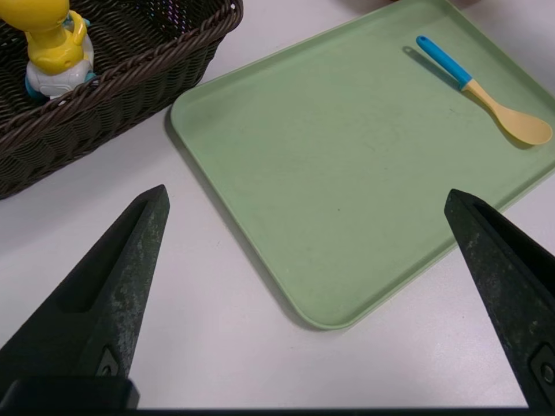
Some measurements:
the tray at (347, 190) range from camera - 35.4 cm
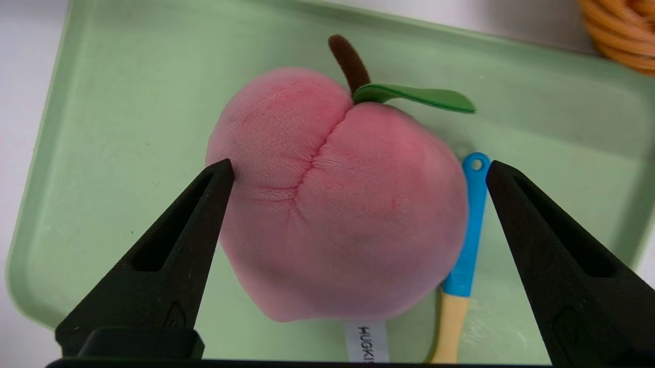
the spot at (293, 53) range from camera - 21.2 cm
